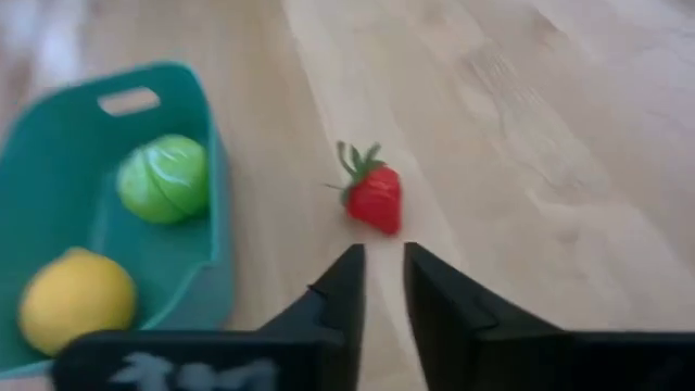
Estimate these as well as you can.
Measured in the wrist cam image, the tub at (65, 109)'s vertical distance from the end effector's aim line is three centimetres up.
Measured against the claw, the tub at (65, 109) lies left.
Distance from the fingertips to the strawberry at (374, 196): seven centimetres.
